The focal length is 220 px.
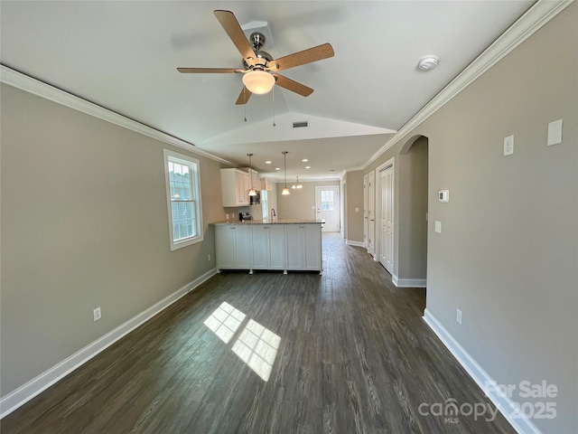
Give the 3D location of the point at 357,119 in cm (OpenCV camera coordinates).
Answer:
(101, -144, 321)

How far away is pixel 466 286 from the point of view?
1.94 metres

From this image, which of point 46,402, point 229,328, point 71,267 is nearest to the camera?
point 46,402

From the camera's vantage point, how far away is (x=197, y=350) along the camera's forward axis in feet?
7.28

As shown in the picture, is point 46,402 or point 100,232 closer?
point 46,402

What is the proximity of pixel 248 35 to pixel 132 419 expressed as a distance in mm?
3047

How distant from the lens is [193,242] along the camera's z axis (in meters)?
3.90

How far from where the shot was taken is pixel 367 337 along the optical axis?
234cm

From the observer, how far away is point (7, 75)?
158cm

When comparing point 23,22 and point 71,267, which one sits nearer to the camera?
point 23,22

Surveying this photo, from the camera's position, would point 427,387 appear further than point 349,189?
No

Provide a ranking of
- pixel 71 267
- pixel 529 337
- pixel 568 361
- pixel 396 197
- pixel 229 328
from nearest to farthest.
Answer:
pixel 568 361, pixel 529 337, pixel 71 267, pixel 229 328, pixel 396 197

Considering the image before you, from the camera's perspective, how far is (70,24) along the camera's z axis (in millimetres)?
1441

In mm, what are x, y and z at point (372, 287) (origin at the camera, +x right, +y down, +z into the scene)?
(1419, 1189, 3684)

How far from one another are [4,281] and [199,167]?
287 cm

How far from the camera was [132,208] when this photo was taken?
2.67 m

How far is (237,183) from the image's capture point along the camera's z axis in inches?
198

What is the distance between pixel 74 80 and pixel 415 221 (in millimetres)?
4409

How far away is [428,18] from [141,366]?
11.8 feet

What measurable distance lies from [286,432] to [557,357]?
1612mm

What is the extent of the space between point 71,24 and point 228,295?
132 inches

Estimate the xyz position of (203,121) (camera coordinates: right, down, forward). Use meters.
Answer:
(-1.22, -1.37, 3.11)

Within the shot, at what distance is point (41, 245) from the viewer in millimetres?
1797
